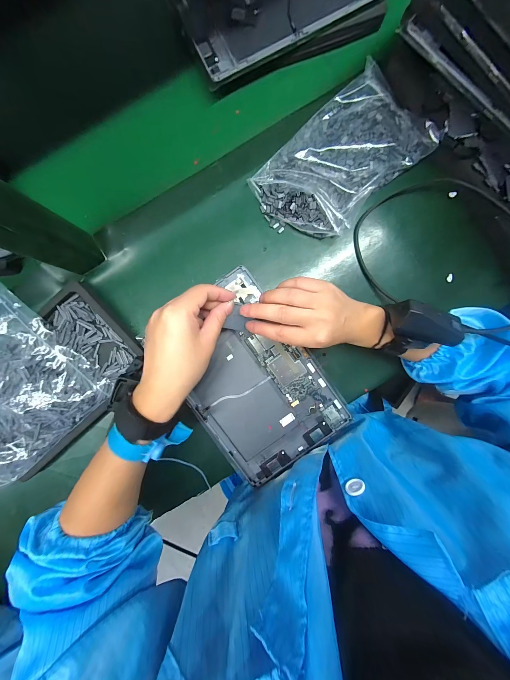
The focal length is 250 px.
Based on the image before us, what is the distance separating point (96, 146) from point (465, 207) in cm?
49.0

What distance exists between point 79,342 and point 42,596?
25.1 cm

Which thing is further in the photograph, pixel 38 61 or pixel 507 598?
pixel 38 61

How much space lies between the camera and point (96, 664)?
182mm

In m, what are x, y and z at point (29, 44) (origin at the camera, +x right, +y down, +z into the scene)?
(-0.340, -0.447, 0.371)

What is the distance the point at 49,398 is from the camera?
314 millimetres

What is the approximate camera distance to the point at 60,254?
27.4 centimetres

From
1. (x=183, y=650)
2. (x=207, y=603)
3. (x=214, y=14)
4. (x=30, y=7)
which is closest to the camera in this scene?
(x=183, y=650)

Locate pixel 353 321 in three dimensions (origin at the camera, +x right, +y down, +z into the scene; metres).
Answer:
(0.111, -0.021, 0.278)

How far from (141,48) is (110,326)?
0.547 metres

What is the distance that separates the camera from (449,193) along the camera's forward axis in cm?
34.8

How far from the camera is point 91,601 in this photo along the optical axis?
0.212 m

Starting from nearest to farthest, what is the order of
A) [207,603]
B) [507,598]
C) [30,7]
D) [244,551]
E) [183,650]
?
1. [507,598]
2. [183,650]
3. [207,603]
4. [244,551]
5. [30,7]

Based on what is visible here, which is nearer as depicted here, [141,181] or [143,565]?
[143,565]

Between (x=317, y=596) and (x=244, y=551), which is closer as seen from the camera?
(x=317, y=596)

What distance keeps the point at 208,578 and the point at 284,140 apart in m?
0.509

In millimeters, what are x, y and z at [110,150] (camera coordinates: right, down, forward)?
(-178, -234, 302)

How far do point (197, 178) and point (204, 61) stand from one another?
0.451 feet

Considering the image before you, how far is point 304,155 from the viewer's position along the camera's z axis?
1.036 ft

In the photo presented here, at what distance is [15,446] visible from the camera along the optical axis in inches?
12.69

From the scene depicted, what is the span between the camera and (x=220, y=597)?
0.715ft

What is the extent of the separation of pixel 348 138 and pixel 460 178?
15.7 cm

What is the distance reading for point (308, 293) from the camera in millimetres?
251
